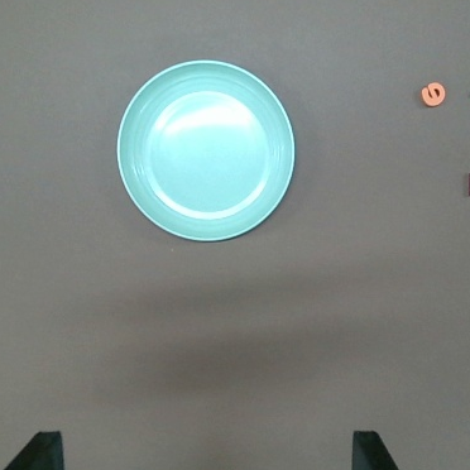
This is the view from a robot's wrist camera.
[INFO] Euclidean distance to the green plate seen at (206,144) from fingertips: 44 centimeters
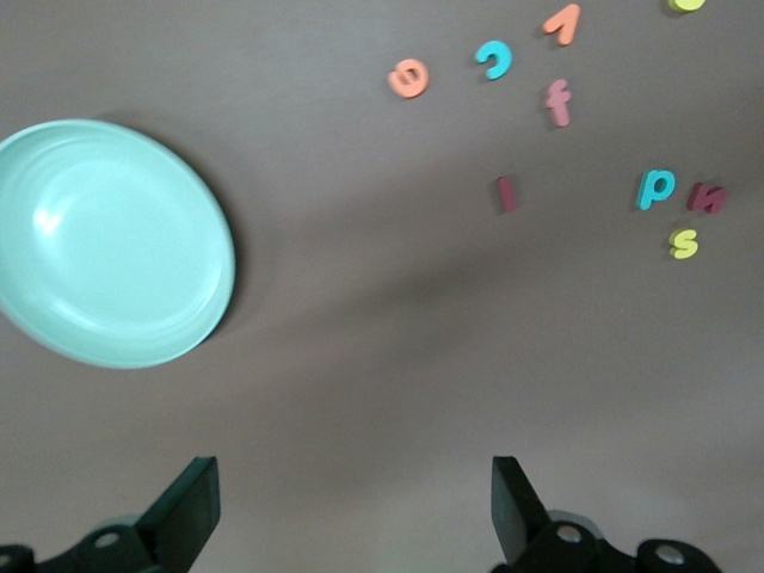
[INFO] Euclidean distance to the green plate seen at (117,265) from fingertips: 31 centimeters
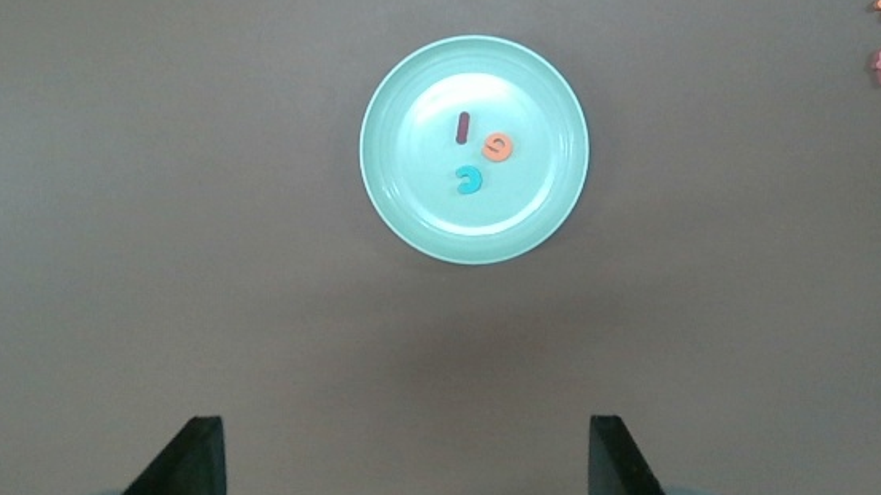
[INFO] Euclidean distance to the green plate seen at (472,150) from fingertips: 40 centimeters
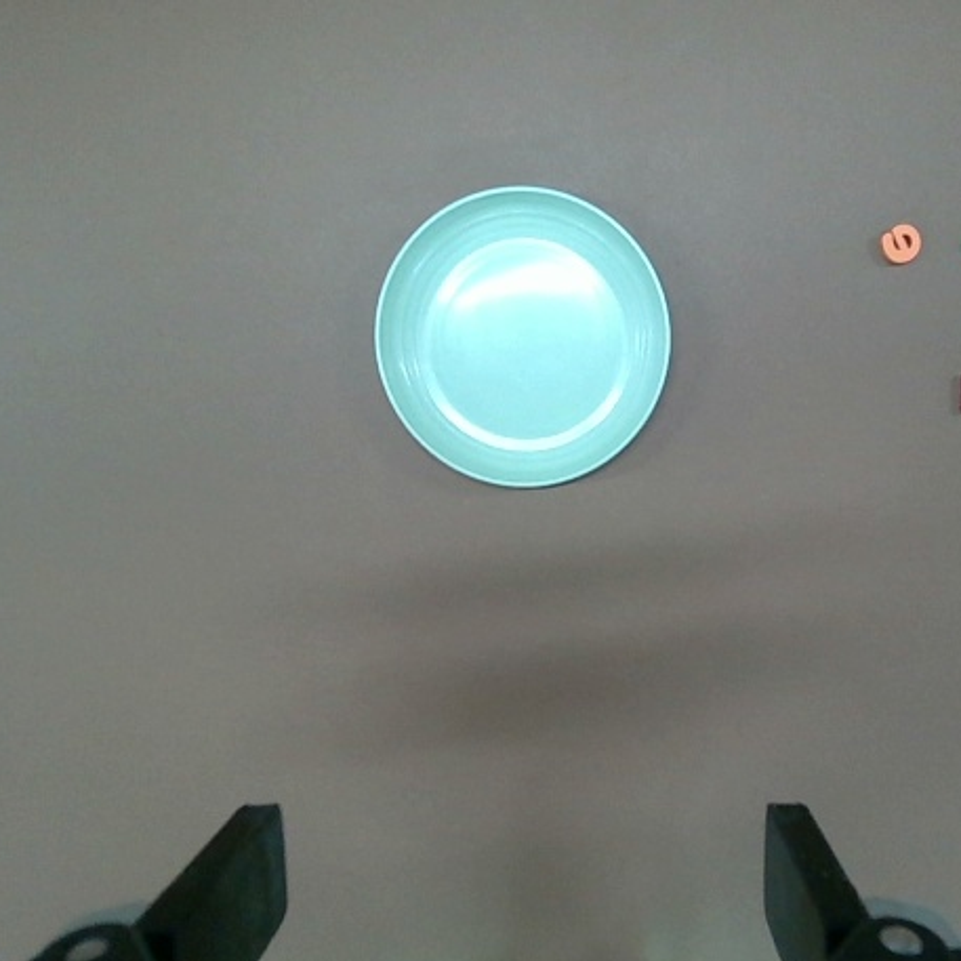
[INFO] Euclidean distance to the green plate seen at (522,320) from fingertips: 44 centimeters
